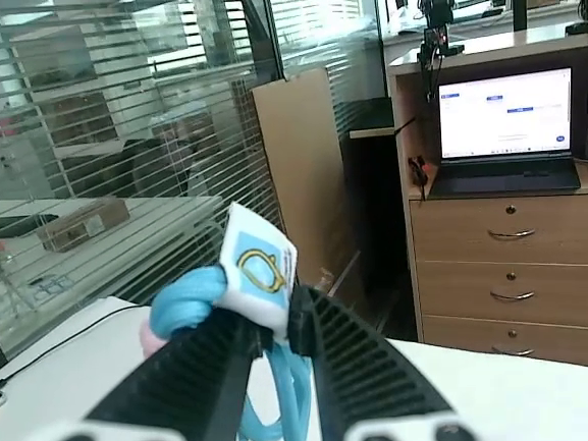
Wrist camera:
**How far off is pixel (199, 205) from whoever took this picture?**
106.8 centimetres or so.

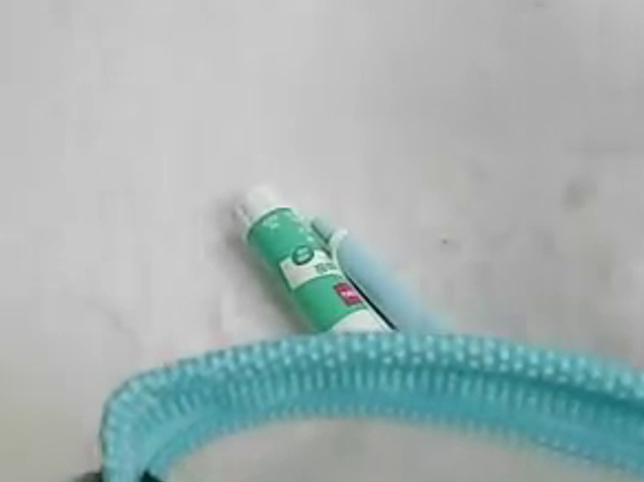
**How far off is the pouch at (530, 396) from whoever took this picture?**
17.3 centimetres or so.

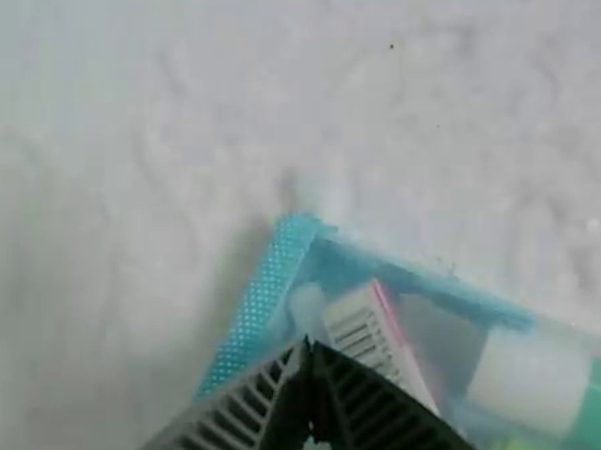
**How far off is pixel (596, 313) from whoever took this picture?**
14.3 centimetres or so.

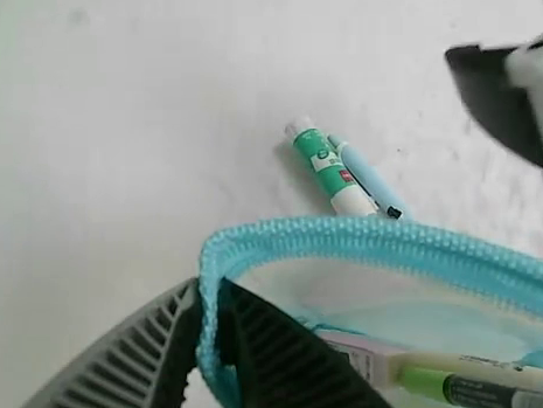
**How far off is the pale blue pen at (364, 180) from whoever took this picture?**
27.4 centimetres or so.

